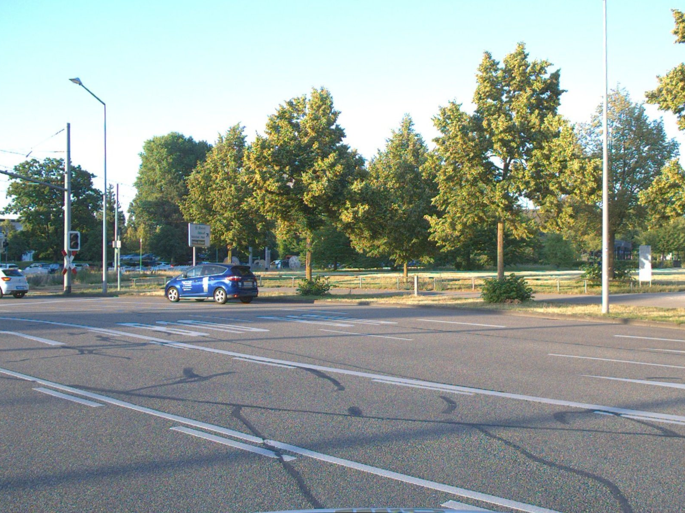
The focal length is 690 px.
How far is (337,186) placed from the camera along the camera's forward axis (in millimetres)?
31859

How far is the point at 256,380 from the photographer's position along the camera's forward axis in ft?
30.3

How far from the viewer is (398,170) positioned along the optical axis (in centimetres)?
3862

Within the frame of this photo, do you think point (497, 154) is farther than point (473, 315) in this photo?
Yes

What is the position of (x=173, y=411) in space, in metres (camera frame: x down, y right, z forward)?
(1.56, -1.79, 7.35)

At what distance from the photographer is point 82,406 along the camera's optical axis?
7341 mm

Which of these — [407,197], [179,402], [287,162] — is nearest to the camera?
[179,402]

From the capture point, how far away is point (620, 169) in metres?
33.1

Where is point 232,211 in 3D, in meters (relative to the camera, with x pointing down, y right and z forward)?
(-2.71, -6.92, 43.47)

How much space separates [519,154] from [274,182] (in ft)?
35.9

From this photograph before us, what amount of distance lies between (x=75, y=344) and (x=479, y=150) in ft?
54.5

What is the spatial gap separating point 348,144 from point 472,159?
10043 mm

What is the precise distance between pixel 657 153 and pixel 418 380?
2541 centimetres

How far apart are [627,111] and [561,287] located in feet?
27.6

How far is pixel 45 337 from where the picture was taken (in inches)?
574

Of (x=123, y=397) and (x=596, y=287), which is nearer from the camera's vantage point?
(x=123, y=397)

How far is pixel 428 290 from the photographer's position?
35.8 metres

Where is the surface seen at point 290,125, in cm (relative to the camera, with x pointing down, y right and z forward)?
(-601, -247, 3319)

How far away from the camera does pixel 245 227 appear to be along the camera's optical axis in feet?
146

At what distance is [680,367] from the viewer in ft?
35.5

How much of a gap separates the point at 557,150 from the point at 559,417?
60.2 ft

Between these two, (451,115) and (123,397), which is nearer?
(123,397)

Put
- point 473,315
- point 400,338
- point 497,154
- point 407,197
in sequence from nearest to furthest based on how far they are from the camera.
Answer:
1. point 400,338
2. point 473,315
3. point 497,154
4. point 407,197
